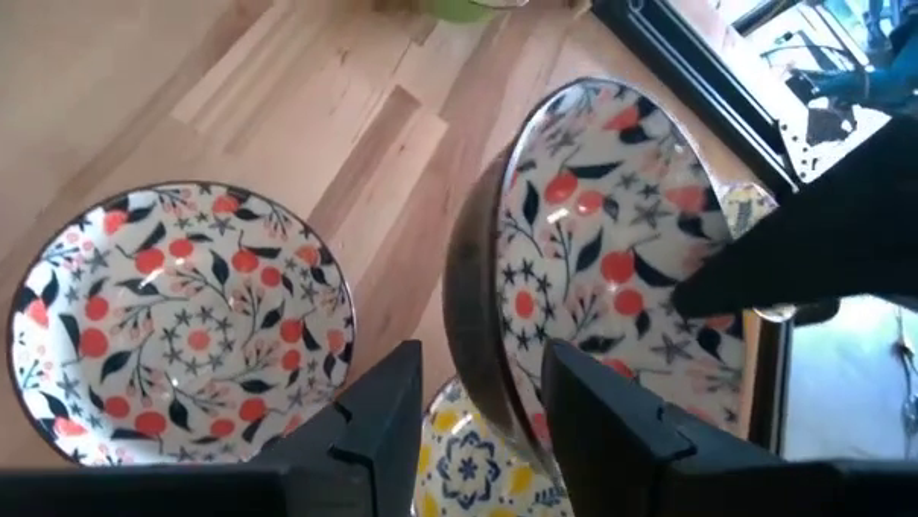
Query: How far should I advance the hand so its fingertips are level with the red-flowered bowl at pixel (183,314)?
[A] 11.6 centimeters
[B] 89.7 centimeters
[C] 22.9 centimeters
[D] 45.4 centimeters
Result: [A]
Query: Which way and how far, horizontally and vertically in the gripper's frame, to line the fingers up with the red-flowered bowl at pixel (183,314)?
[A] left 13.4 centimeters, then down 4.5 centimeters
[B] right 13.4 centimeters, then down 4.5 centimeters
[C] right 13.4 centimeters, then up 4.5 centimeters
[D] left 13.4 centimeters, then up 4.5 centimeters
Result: [A]
